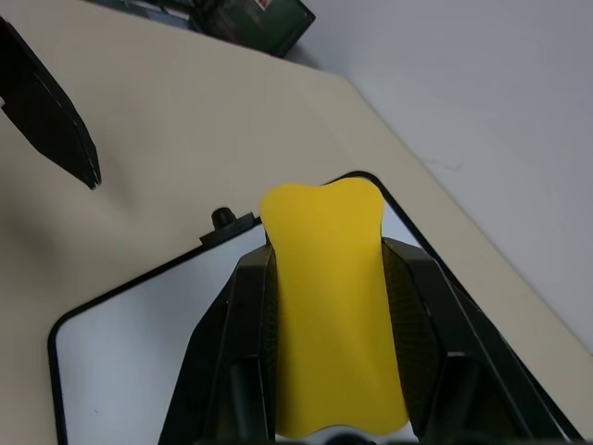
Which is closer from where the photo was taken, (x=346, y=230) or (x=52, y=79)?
(x=346, y=230)

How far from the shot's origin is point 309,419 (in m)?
0.079

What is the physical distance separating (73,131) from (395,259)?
13.5cm

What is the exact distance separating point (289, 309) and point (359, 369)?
0.82 inches

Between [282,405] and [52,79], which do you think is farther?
[52,79]

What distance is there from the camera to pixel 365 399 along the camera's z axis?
0.079 meters

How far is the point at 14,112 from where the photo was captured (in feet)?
0.490

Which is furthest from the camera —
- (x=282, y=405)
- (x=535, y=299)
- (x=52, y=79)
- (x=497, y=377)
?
(x=535, y=299)

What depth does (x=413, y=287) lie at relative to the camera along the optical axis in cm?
7.1

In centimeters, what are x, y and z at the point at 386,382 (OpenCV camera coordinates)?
(2.1, 3.6, 8.1)

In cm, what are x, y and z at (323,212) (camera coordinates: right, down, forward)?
(0.9, -0.3, 10.1)

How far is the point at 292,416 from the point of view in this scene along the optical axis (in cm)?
7.9

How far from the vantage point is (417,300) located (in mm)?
69

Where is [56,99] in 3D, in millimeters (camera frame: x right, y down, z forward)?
(-93, -49, 143)

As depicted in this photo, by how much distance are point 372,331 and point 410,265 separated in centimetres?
2.0

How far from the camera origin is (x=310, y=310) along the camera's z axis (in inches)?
3.46

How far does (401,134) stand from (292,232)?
669 mm

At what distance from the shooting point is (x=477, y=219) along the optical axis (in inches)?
24.36

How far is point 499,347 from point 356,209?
0.162ft

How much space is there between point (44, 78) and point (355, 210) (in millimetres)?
134

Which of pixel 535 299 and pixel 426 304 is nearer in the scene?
pixel 426 304

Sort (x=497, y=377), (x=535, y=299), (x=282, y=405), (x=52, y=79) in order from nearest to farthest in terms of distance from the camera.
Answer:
(x=497, y=377) → (x=282, y=405) → (x=52, y=79) → (x=535, y=299)

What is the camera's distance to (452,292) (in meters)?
0.069
